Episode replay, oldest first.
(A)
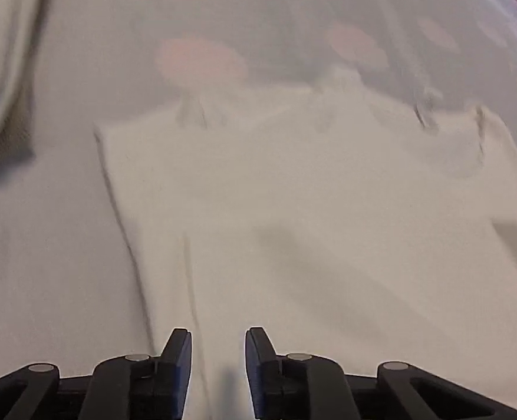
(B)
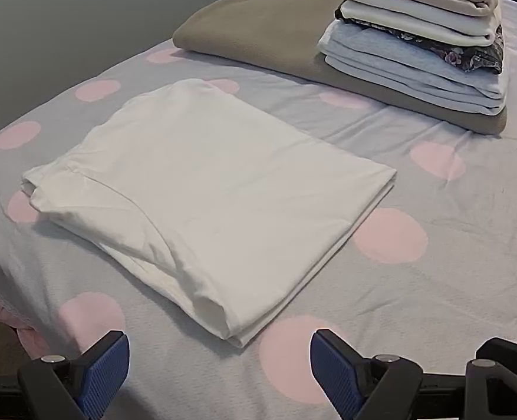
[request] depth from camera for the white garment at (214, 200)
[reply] 42.6 cm
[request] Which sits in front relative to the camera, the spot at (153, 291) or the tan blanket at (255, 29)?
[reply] the spot at (153, 291)
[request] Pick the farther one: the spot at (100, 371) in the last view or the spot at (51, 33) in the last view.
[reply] the spot at (51, 33) in the last view
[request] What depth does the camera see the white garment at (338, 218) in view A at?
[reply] 28.5 cm
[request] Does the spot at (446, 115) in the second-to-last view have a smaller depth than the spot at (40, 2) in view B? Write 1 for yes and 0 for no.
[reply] 1
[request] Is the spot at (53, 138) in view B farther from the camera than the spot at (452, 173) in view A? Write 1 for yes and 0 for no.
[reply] 1
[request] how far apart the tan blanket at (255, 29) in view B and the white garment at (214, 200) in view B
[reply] 36.3 cm
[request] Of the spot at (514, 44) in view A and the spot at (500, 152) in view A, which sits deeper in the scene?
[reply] the spot at (514, 44) in view A
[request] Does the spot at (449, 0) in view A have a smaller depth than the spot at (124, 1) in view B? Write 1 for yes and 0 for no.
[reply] 1
